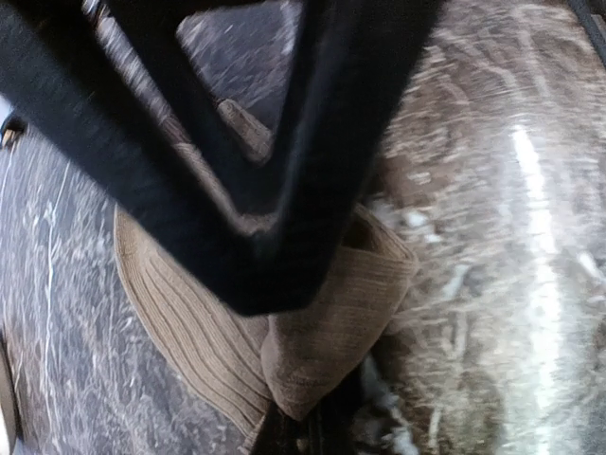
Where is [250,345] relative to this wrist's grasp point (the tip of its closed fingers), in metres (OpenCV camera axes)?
(-0.017, -0.013, 0.013)

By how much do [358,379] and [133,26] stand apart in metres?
0.119

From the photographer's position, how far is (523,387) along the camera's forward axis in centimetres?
7.0

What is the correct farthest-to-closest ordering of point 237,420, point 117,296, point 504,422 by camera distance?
1. point 117,296
2. point 237,420
3. point 504,422

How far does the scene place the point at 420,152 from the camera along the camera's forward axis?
94 mm

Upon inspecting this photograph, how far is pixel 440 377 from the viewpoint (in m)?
0.082

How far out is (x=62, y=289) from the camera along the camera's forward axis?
186mm

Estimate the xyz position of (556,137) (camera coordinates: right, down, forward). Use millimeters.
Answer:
(80, -28, 74)

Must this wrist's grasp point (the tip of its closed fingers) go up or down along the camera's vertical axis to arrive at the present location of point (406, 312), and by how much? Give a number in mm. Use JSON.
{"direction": "up", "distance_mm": 27}

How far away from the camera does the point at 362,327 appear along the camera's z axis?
8.4cm

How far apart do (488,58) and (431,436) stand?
4.85 inches

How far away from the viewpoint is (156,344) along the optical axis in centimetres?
13.0

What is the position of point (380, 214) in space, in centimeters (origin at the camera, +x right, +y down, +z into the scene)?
(2.6, -0.4, 9.7)

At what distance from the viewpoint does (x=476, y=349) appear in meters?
0.078

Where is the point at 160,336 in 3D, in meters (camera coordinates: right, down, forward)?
(-0.058, 0.046, 0.126)

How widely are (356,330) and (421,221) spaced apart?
1.46 inches

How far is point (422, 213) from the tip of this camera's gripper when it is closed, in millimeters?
67

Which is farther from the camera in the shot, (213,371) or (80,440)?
(80,440)

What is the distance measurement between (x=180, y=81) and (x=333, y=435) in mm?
92

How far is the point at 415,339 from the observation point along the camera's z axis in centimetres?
8.7

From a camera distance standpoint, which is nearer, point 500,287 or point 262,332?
point 500,287

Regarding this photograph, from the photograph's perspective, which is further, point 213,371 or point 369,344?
point 213,371

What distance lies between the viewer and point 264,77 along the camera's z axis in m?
0.127

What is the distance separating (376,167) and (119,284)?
0.137 m

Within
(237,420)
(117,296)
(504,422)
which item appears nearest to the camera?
(504,422)

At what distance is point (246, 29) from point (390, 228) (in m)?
0.119

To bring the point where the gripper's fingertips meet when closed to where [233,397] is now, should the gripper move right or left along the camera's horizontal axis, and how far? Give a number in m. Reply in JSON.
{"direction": "left", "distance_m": 0.024}
